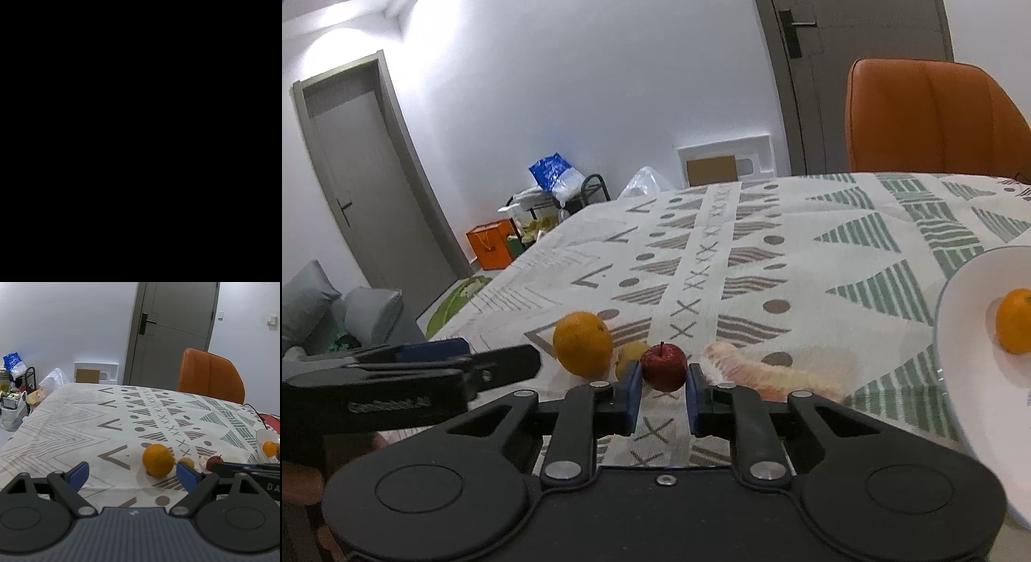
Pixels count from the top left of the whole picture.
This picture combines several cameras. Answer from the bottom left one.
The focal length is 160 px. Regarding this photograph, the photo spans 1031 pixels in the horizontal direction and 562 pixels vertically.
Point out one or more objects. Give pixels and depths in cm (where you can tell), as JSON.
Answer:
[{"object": "patterned table", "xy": [60, 422], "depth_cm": 25.8}, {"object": "red apple", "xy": [214, 462], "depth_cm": 17.7}, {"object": "large orange", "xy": [158, 460], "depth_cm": 18.6}, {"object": "white bowl", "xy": [264, 436], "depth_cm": 29.6}, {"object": "small yellow fruit", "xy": [187, 462]}]

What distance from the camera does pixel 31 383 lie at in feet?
4.590

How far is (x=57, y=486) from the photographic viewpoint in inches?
2.88

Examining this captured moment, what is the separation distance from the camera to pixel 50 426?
24.2 cm

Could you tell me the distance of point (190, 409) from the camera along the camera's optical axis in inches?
15.34

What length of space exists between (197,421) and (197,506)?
0.307 metres

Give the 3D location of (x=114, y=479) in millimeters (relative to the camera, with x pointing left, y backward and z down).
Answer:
(31, -183, 69)

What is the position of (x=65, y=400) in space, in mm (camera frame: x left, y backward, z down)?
(169, -334, -50)

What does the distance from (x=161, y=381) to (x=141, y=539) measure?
5.681 feet

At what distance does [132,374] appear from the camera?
1604mm

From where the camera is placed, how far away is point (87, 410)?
0.311m

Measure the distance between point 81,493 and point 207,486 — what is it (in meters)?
0.135

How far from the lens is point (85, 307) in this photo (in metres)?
1.169

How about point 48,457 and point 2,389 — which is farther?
point 2,389

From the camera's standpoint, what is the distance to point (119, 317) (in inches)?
50.59

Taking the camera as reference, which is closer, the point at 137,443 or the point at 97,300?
the point at 137,443

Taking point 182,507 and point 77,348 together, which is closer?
point 182,507

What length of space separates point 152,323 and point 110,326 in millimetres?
414
